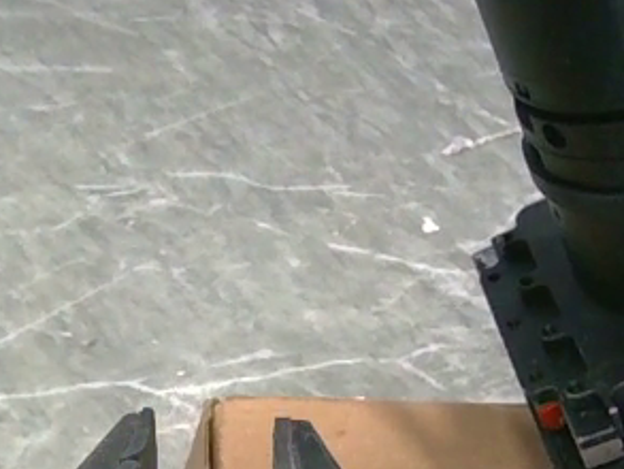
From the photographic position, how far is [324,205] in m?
0.567

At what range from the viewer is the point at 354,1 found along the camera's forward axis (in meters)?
0.701

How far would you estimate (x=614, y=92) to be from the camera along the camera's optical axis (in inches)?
7.00

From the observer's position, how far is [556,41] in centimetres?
17.5

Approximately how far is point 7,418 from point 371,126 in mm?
307

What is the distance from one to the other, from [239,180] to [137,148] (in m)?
0.065

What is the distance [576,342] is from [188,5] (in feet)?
1.641

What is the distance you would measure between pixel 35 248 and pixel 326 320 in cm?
16.5

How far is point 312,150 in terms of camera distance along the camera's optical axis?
595 mm

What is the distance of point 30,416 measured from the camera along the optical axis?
43.8 cm

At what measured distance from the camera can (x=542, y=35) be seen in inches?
6.92

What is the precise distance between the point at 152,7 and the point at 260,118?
12.0cm

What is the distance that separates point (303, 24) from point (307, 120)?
0.095 m

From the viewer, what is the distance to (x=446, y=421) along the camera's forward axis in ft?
0.894

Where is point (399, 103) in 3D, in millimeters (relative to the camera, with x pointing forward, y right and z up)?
(641, 57, 87)

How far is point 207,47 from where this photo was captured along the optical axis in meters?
0.633

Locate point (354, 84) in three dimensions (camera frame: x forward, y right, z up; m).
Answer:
(0.643, 0.027, 0.100)

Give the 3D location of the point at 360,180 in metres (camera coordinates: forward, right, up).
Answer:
(0.588, 0.029, 0.033)
